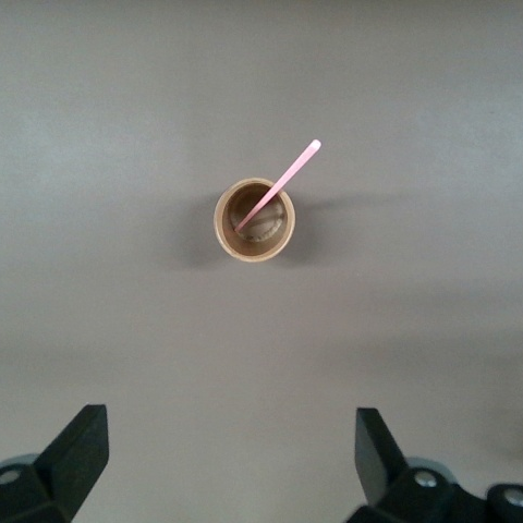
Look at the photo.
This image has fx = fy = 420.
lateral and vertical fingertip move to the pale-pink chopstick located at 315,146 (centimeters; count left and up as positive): [-5.5, +13.3]
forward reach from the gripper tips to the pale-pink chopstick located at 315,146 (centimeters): 19.3
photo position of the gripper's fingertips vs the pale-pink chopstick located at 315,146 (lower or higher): lower
